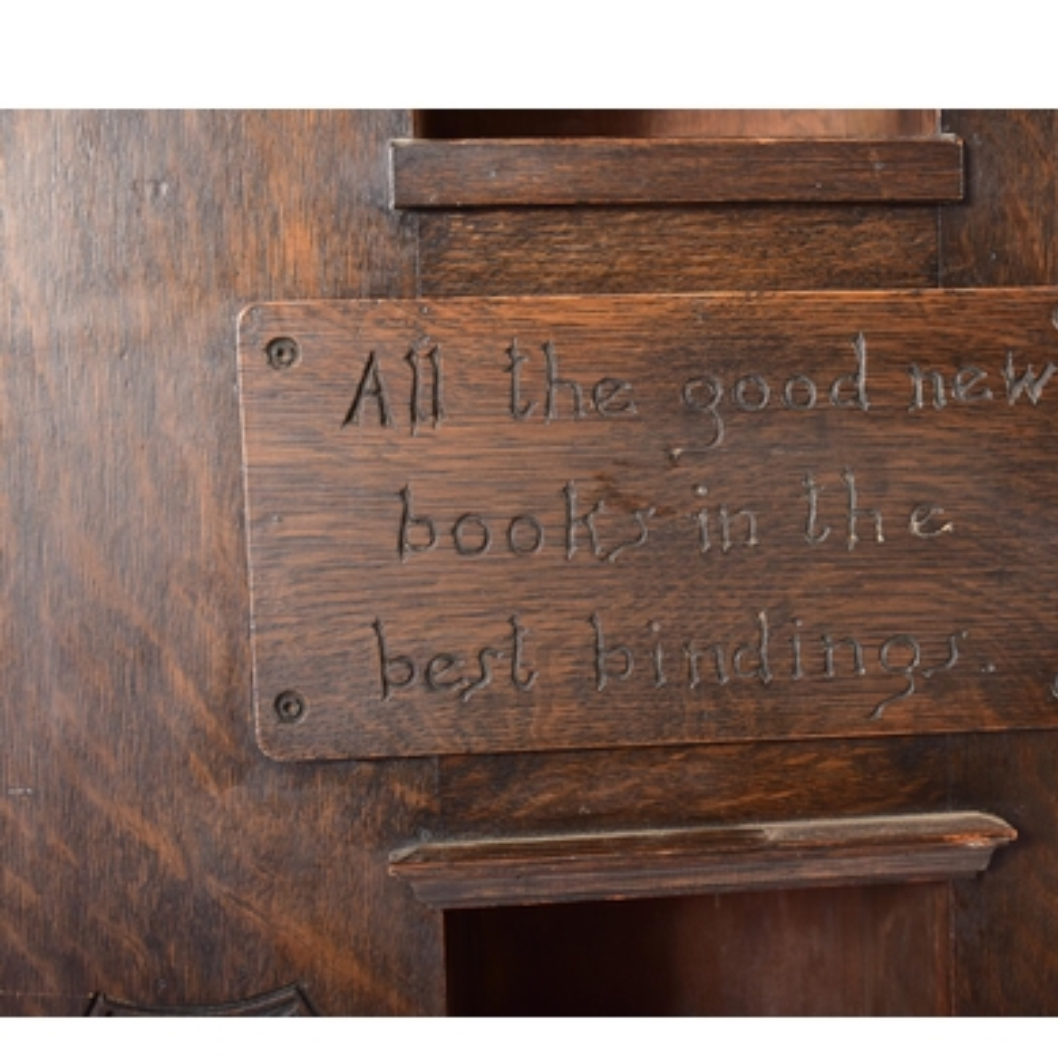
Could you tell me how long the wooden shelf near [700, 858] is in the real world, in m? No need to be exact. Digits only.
0.19
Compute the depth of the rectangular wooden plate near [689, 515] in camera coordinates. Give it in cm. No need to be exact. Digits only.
59
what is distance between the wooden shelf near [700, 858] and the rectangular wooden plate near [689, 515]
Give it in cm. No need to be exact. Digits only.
10
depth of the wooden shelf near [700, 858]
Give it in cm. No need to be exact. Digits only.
60
